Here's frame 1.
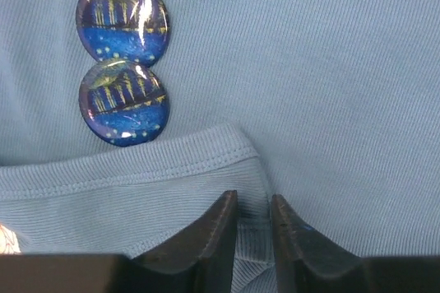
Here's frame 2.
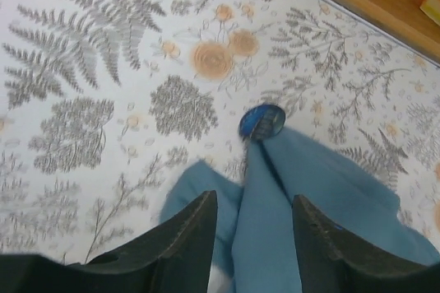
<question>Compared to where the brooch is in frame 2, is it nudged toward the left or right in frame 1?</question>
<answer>Left.</answer>
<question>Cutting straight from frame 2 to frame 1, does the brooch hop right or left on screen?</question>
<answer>Left.</answer>
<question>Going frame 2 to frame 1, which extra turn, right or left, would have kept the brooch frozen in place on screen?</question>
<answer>Left.</answer>
